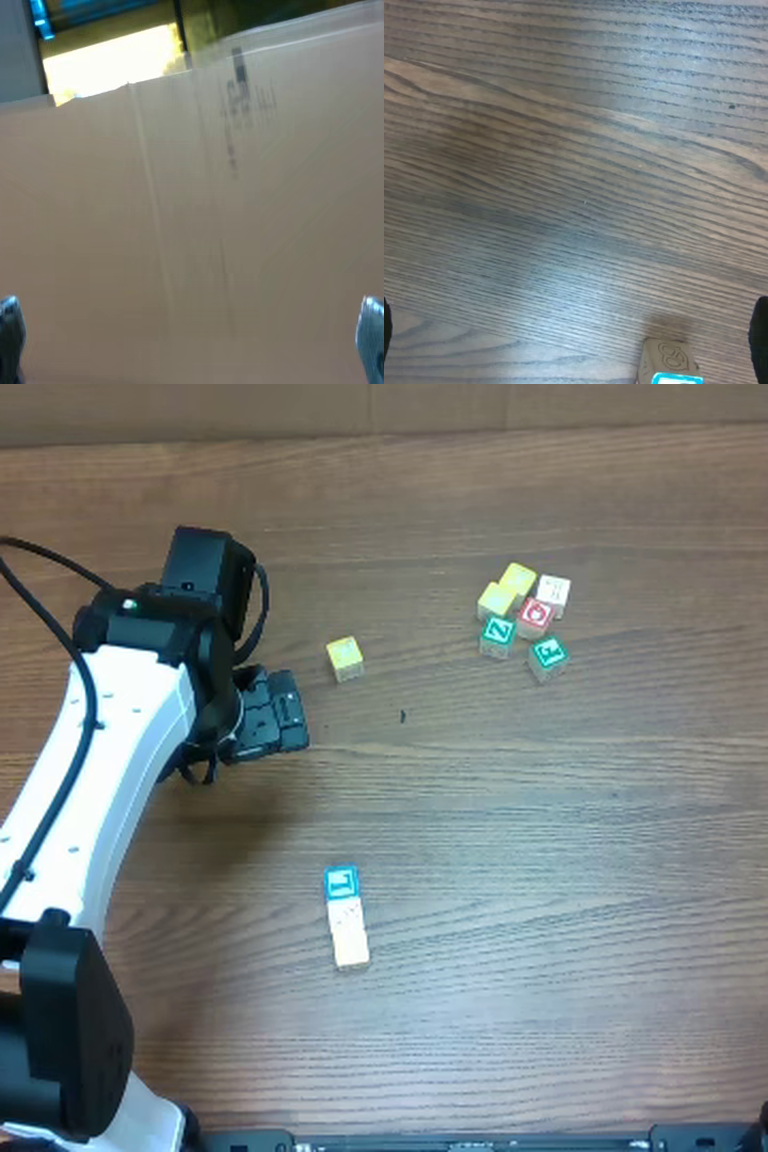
In the approach direction, what's the distance between the fingertips and the cream block at [668, 355]? Close to 8.4cm.
Is it a move to the right to line the TCP up with the cream block at [668, 355]? Answer yes or no. Yes.
How much up or down, in end-effector terms, separates the jaws' aim from the cream block at [668, 355]? It's 12.1cm down.
